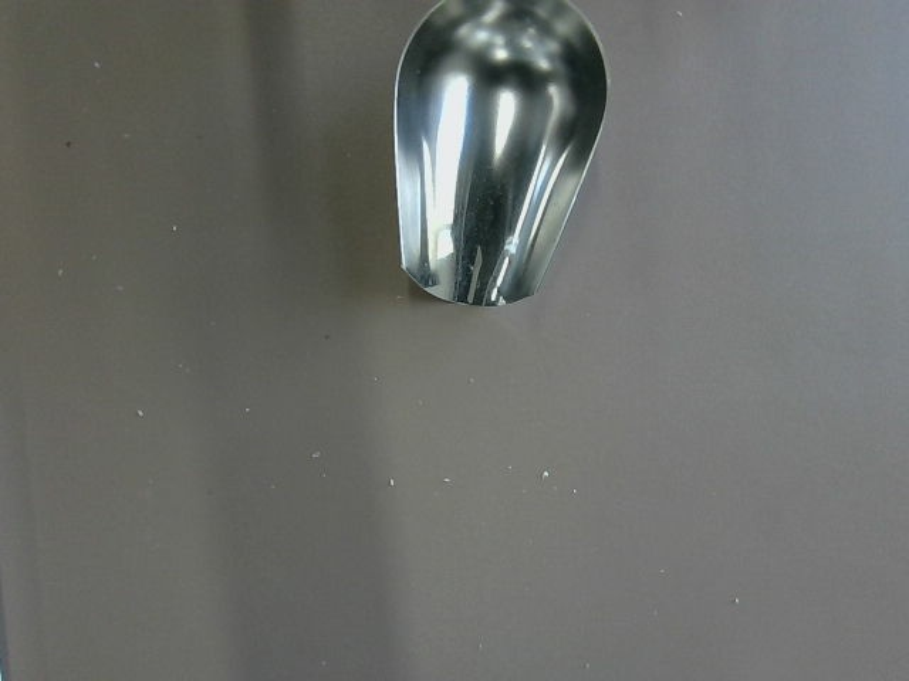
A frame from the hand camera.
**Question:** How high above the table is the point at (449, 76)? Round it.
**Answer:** Approx. 3 cm.

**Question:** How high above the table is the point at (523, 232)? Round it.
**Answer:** Approx. 2 cm.

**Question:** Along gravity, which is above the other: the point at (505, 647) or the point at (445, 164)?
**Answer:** The point at (445, 164).

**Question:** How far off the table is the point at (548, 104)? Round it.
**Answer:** Approx. 3 cm.

